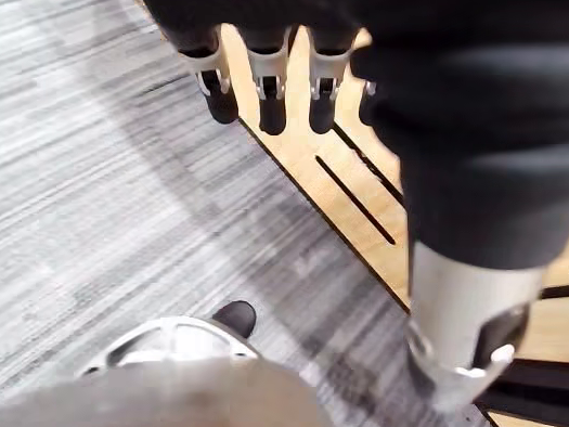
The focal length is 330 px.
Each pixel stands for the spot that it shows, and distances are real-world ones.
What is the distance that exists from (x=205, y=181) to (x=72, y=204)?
24.7 centimetres

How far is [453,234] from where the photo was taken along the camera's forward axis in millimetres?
64

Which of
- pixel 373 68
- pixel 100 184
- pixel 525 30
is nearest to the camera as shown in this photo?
pixel 525 30

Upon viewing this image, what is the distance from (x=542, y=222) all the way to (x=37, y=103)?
904mm

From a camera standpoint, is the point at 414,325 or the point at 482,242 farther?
the point at 414,325

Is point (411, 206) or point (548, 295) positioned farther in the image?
point (548, 295)

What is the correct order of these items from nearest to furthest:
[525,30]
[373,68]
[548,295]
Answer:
[525,30] < [373,68] < [548,295]

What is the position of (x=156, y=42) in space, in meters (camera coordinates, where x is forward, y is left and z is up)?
(0.849, 0.321, 0.432)

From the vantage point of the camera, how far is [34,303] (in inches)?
23.14

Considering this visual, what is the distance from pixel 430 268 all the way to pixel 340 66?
0.328 ft

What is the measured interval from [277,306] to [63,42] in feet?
2.565

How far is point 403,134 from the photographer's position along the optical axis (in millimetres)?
63

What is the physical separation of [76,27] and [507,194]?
1.040m

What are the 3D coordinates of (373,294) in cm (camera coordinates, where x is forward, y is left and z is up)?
(69.9, -19.3, -17.4)

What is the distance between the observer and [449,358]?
0.080 m

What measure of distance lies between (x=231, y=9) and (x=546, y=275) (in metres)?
0.418

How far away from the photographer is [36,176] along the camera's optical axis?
666 mm

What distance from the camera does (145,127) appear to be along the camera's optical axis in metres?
0.748

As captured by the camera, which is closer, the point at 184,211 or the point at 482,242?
the point at 482,242

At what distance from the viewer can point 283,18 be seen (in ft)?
0.266

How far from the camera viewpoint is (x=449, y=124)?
5.5 cm

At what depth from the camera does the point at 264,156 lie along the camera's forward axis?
0.777 meters

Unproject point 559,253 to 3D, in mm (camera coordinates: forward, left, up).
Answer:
(61, -54, -8)
